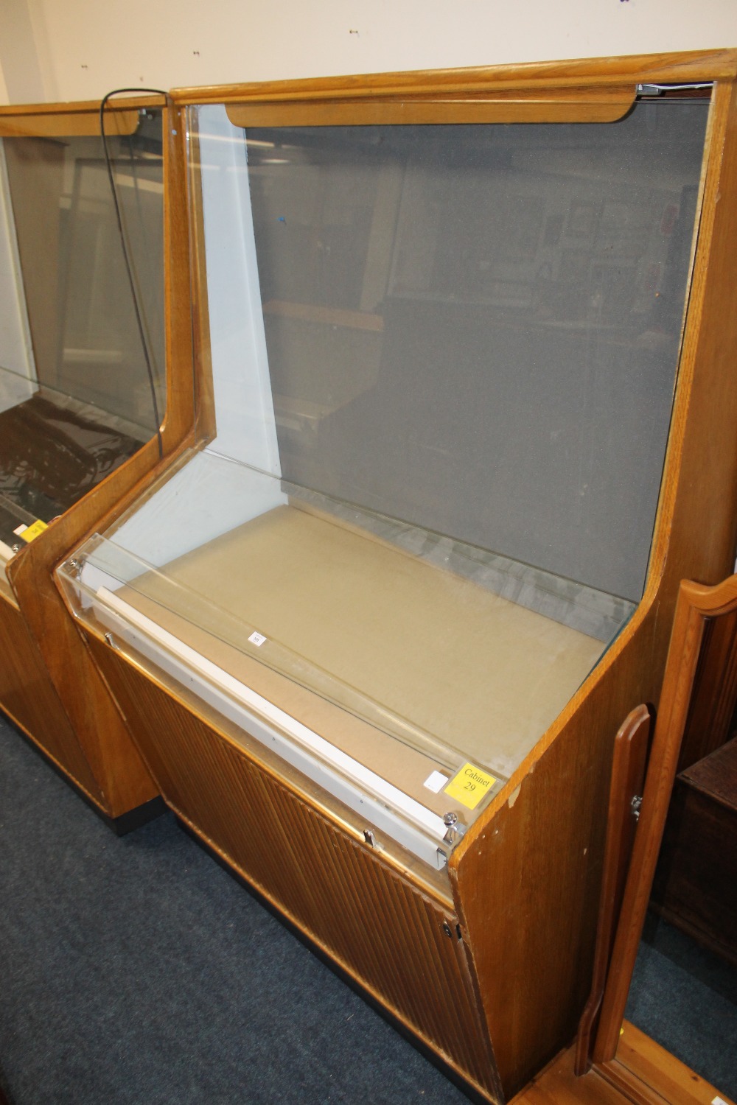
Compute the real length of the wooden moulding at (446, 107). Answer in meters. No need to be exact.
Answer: 0.8 m
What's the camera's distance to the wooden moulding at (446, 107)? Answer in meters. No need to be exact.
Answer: 1.9 m
